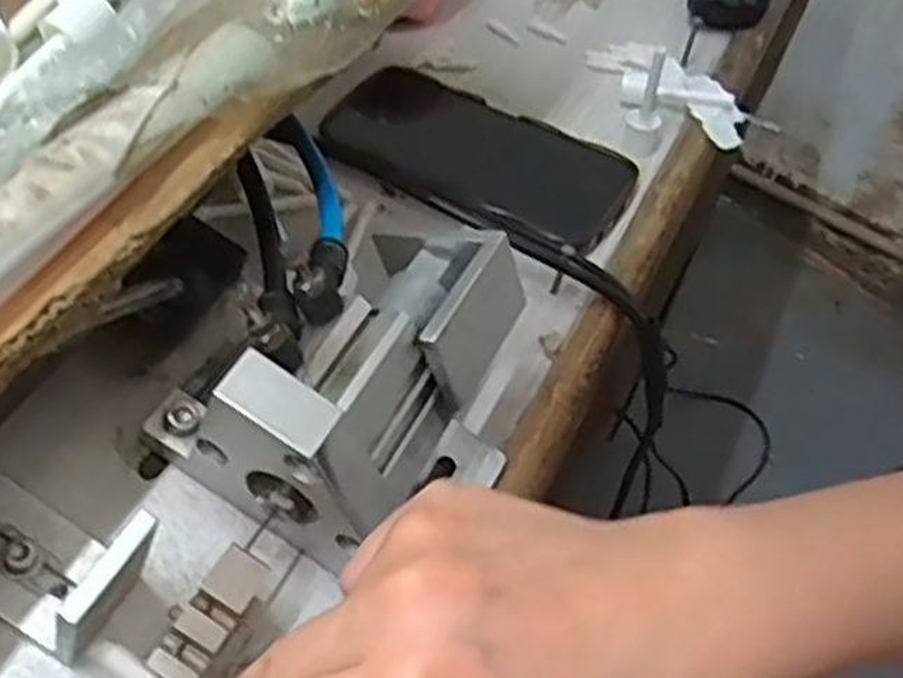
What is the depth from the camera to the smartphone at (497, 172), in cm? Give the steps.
Edges: (336, 103), (620, 219)
Physical size parallel to the image plane ≈ 17.1 cm
Size in pixels = √((620 − 336)² + (219 − 103)²) = 307 px
Focal length ≈ 940 px
Depth = focal length × physical size / size in pixels = 940 × 17.1 / 307 = 52.4 cm
